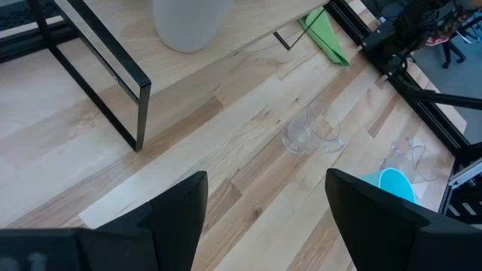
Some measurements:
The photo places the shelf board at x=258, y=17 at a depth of 34 cm.
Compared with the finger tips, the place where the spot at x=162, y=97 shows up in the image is higher.
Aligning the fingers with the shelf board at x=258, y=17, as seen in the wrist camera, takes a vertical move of 10 cm up.
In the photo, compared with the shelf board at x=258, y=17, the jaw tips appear lower.
